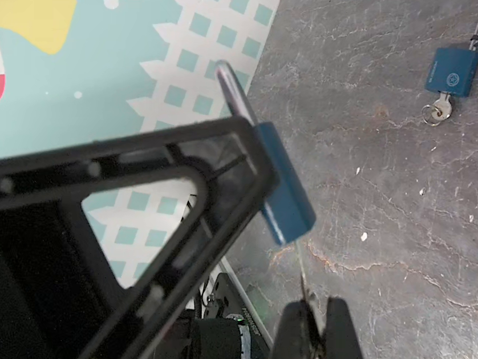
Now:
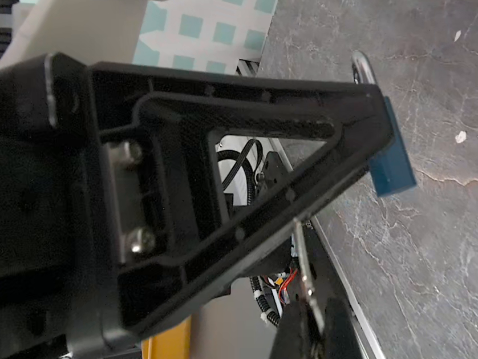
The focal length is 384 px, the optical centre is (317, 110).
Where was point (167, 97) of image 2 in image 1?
moved
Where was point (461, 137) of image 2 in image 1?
[364, 236]
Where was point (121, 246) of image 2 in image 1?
moved
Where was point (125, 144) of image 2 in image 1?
moved
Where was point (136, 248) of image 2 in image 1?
moved
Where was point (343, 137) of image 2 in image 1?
moved
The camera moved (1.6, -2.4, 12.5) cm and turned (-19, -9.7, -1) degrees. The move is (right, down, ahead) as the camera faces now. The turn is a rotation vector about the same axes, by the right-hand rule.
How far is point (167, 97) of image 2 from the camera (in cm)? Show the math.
Match in image 1: it moved, so can't triangulate
Estimated depth ~ 9.9 cm
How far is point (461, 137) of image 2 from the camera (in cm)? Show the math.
Match in image 1: (364, 236)
Lens distortion: small, but non-square pixels can throw off triangulation
Estimated depth ~ 23.2 cm
